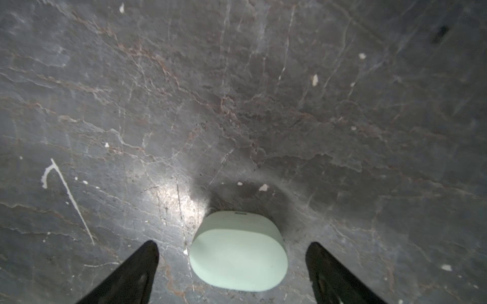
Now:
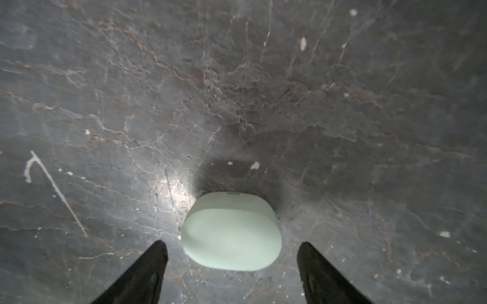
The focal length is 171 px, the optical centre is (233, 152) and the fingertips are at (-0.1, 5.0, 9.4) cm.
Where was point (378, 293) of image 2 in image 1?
out of view
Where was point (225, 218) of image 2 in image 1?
[232, 237]
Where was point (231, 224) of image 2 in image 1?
[238, 243]
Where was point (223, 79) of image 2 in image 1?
[238, 106]
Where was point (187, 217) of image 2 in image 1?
[196, 233]
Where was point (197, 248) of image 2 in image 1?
[203, 265]
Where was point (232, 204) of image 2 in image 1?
[240, 223]
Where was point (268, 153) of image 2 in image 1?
[276, 177]
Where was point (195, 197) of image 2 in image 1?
[203, 214]
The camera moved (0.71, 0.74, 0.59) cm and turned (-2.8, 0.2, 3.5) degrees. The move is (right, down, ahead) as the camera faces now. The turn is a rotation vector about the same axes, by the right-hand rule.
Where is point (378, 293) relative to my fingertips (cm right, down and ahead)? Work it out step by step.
In image 1: out of view, so can't triangulate
Depth by eye ≈ 13.4 cm
Right of the camera ≈ 11.4 cm
Down from the camera ≈ 10.4 cm
From the fingertips = (right, down, depth) - fingertips = (11.4, 10.4, 13.4) - (-0.1, 5.0, 9.4) = (11.5, 5.4, 4.0) cm
Between the fingers? no
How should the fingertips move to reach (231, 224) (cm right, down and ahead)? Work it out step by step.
In image 1: (238, 243)
Lens distortion: small
Corrected for the turn = (238, 243) rotated by (2.8, -0.2, -3.5) degrees = (242, 232)
Shift in x = 242 - 231 = 11 px
Pixels from centre = 242 - 233 = 9 px
Depth = (focal length · move right - pixels from centre · move ahead) / shift = (171 · 0.71 - 9 · 0.59) / 11 = (121.41 - 5.31) / 11 = 116.1 / 11 = 10.6 cm
Right of the camera ≈ -0.1 cm
Down from the camera ≈ 4.1 cm
From the fingertips = (right, down, depth) - fingertips = (-0.1, 4.1, 10.6) - (-0.1, 5.0, 9.4) = (0.0, -0.9, 1.2) cm
Between the fingers? maybe
